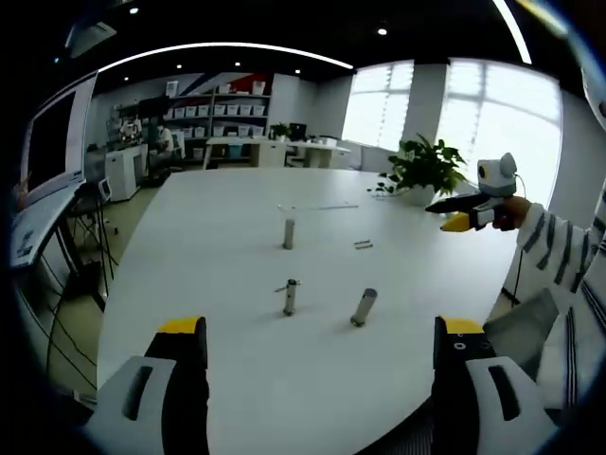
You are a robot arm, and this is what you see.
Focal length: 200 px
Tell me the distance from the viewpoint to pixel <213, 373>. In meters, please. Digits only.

0.170

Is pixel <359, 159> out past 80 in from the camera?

yes

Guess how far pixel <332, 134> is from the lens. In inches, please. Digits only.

174.1

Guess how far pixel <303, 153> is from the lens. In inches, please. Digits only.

171.8

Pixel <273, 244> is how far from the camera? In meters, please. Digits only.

0.437

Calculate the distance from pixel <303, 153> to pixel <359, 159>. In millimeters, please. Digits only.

1378

